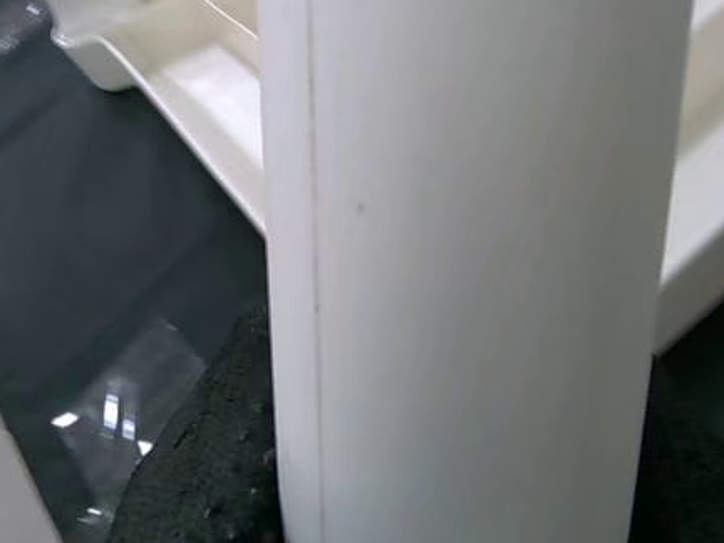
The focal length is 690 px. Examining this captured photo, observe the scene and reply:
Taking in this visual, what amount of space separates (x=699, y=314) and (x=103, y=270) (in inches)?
10.38

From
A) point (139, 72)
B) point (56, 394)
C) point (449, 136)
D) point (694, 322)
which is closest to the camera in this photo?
point (449, 136)

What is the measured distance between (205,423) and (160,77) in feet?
1.121

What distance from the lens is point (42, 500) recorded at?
27.0 centimetres

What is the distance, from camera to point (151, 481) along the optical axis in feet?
0.202

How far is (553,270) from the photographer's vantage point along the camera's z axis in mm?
55

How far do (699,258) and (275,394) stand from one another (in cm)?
14.5

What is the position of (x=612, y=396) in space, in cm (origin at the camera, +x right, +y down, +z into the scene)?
(2.1, 1.0, 5.7)

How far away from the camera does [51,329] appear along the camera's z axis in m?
0.326

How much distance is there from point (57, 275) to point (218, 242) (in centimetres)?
10.0

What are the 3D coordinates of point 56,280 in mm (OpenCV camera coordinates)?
(-155, 5, 344)

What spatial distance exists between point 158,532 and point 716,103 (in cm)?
21.2

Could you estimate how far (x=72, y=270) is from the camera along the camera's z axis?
34.2 cm

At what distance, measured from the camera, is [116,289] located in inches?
12.59

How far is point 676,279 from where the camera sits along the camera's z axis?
171 millimetres

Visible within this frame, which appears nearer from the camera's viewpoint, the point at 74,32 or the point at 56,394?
the point at 56,394

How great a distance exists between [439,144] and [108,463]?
0.825 feet

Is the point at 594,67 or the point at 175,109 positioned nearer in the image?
the point at 594,67

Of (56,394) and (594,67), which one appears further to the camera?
(56,394)

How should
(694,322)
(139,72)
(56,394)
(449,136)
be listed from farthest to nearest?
1. (139,72)
2. (56,394)
3. (694,322)
4. (449,136)

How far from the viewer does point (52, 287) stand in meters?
0.343

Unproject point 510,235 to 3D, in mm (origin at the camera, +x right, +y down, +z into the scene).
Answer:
(12, -3, 55)

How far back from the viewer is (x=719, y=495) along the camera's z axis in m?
0.061
